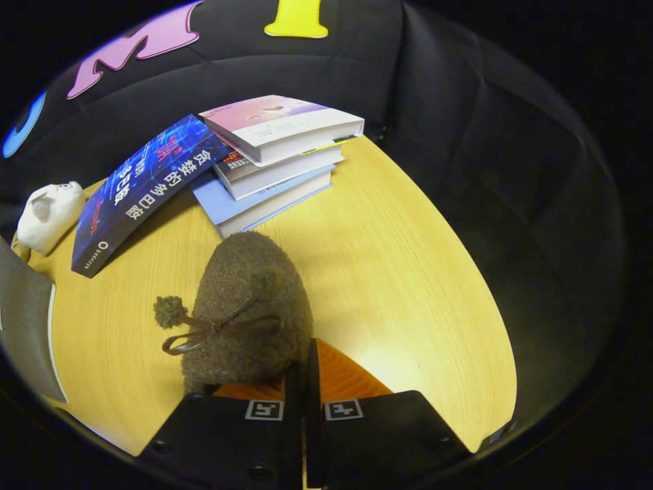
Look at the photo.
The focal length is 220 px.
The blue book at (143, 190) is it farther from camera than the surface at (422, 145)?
no
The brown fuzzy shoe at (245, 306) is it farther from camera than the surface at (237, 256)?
no
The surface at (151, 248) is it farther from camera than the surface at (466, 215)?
no
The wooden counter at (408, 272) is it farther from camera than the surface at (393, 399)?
yes
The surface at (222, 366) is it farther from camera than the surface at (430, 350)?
no
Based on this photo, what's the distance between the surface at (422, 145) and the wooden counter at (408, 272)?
around 582mm
